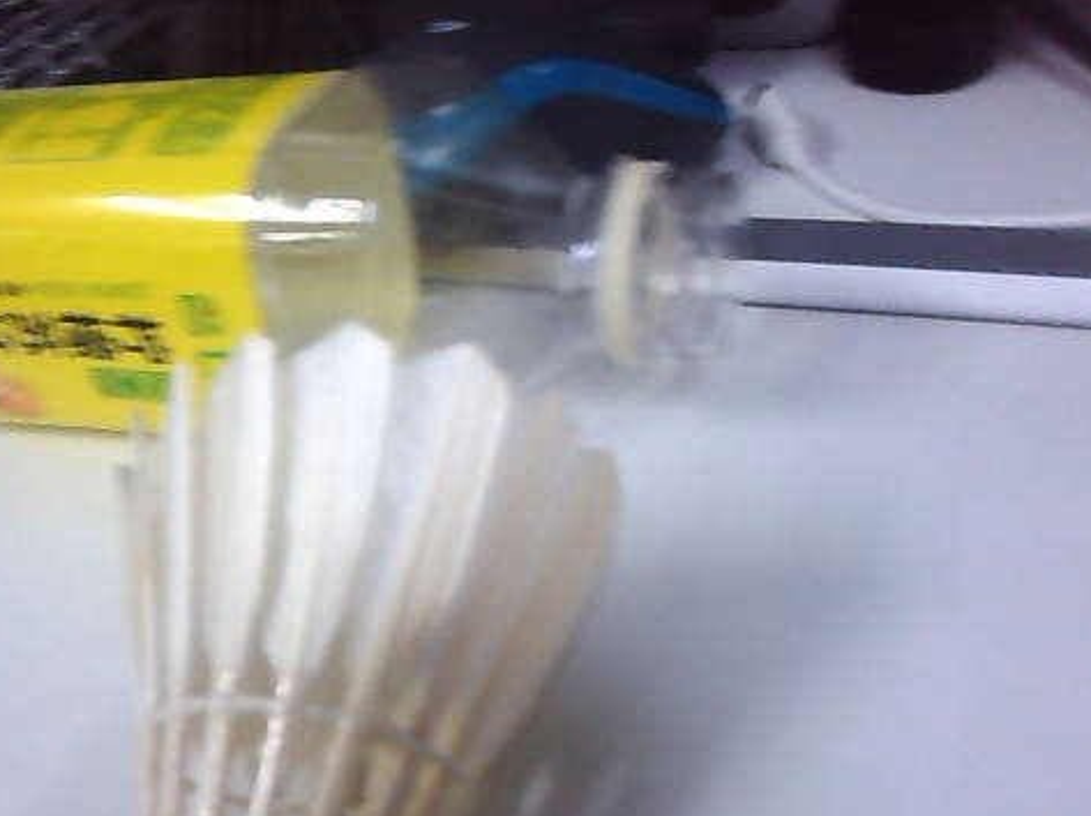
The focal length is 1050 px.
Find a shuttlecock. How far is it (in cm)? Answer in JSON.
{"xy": [367, 533], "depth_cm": 10.2}
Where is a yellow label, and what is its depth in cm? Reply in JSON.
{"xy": [49, 250], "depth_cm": 17.0}
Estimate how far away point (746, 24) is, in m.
0.288
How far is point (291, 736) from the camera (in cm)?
9.6
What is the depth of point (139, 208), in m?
0.163
